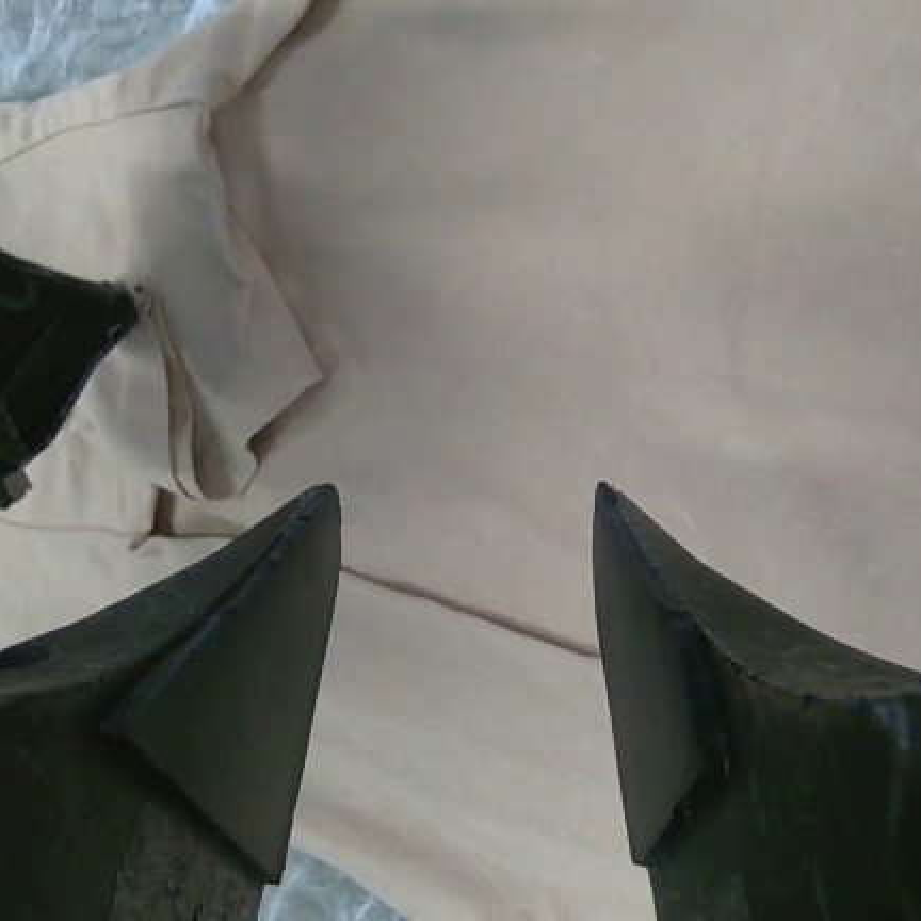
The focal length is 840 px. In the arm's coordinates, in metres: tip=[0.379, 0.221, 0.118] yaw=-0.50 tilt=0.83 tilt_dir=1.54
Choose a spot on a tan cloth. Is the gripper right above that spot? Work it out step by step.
Tan cloth: pixel (747, 218)
Going straight down, the gripper lands at: (638, 419)
Error right in the picture ≈ 0.028 m
Error up in the picture ≈ 0.055 m
Picture right, in the arm's axes = (cos(yaw), sin(yaw)) = (cos(-0.50), sin(-0.50)) = (0.878, -0.479)
Picture up, in the arm's axes = (-sin(yaw), cos(yaw)) = (0.479, 0.878)
Move = error right × picture right + error up × picture up = 0.028 × (0.878, -0.479) + 0.055 × (0.479, 0.878) = (0.051, 0.035) m
Target = tip + move = (0.379, 0.221) + (0.051, 0.035) = (0.430, 0.256) m
Length of the move = √(0.051² + 0.035²) = 0.062 m
Lined up (within 0.02 m)? 0.062 ≥ 0.02, so no
